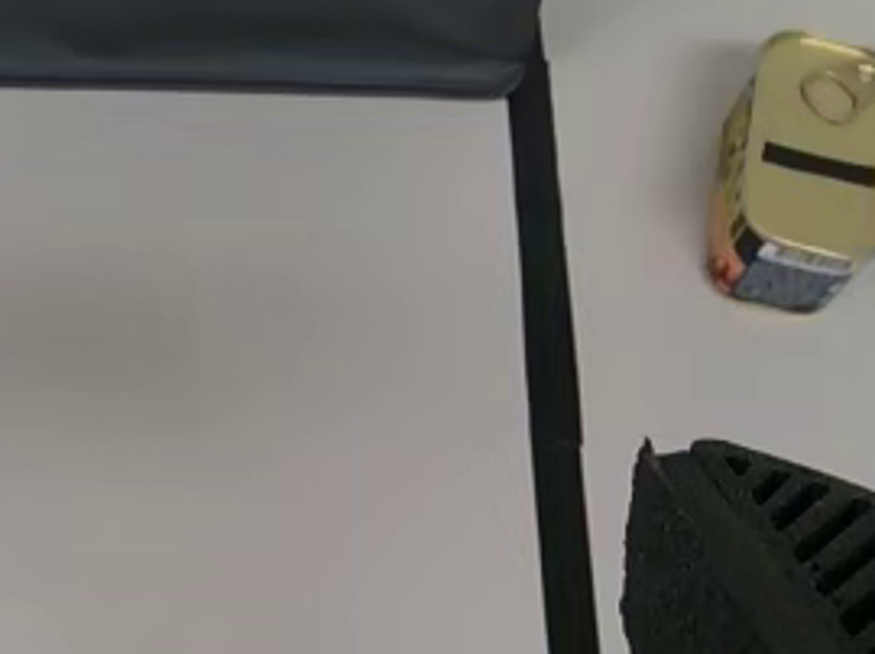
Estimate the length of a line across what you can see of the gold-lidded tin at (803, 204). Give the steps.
Physical size: about 10.7 cm
Edge pixels: (789, 307), (827, 41)
Size in the image = sqrt((827 - 789)^2 + (307 - 41)^2) = 269 px
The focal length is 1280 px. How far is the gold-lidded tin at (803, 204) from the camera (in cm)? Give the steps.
Distance from the camera = focal length * physical size / size in the image = 1280 * 10.7 / 269 = 50.9 cm
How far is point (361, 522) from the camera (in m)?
0.46
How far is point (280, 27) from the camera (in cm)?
50.7
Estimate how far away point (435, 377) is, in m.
0.48
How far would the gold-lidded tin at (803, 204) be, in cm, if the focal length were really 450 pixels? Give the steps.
Distance from the camera = focal length * physical size / size in the image = 450 * 10.7 / 269 = 17.9 cm
